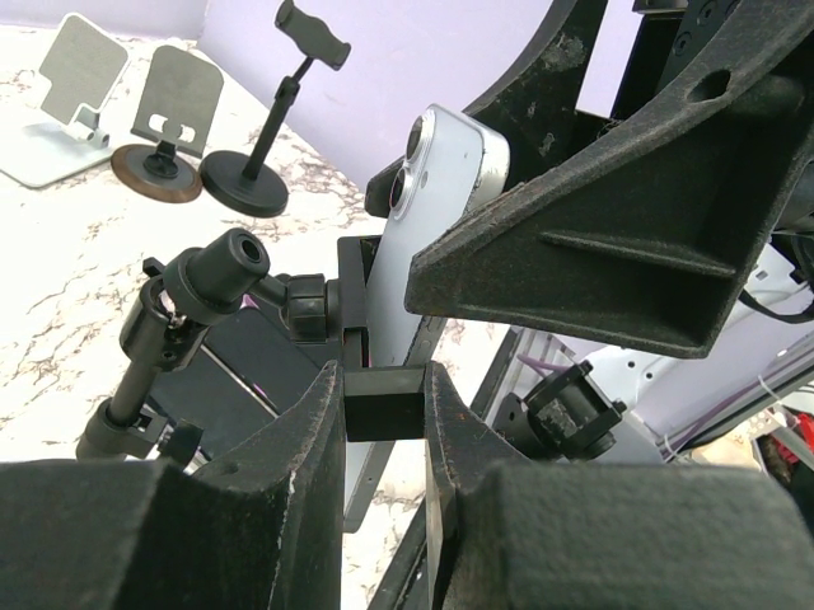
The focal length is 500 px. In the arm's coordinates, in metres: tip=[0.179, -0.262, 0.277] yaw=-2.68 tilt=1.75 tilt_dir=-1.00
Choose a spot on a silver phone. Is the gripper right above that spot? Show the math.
Silver phone: pixel (453, 172)
Going straight down, the gripper lands at: (388, 374)
Error right in the image: about -0.012 m (measured in the arm's xy plane; from this camera angle, the point appears right of the landing spot)
Error up in the image: about 0.028 m
Image right, in the arm's axes = (cos(yaw), sin(yaw)) = (cos(-2.68), sin(-2.68)) = (-0.895, -0.445)
Image up, in the arm's axes = (-sin(yaw), cos(yaw)) = (0.445, -0.895)
Move = error right * image right + error up * image up = -0.012 * (-0.895, -0.445) + 0.028 * (0.445, -0.895) = (0.023, -0.020) m
Target = tip + move = (0.179, -0.262) + (0.023, -0.020) = (0.202, -0.282) m
Length of the move = sqrt(0.023^2 + (-0.020)^2) = 0.030 m
Lined up (within 0.02 m)? 0.030 >= 0.02, so no
